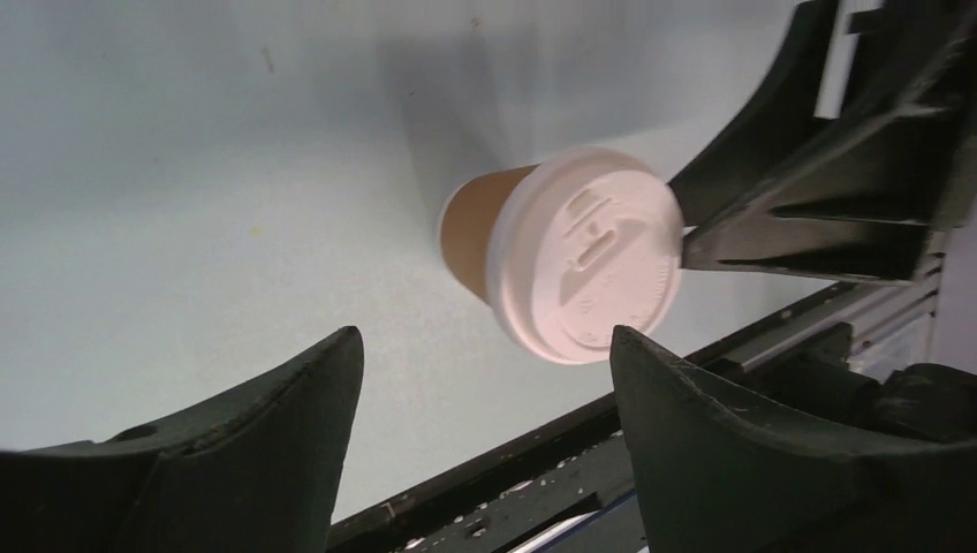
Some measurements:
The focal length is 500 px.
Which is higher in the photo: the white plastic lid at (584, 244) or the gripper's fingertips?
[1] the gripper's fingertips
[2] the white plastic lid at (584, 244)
2

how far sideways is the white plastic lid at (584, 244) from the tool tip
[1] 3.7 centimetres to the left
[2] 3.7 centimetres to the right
2

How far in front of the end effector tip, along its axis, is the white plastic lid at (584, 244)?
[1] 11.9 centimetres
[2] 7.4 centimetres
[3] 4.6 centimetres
3

